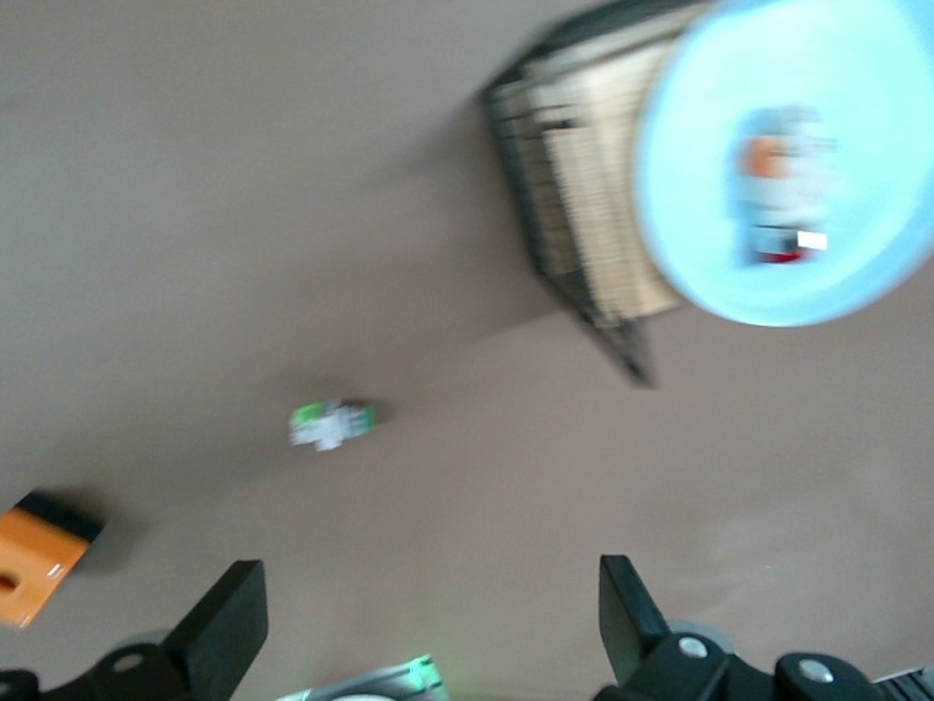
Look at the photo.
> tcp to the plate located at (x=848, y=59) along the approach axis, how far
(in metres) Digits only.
0.153
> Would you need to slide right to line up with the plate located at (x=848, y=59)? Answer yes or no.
yes
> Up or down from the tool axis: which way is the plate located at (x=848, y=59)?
up
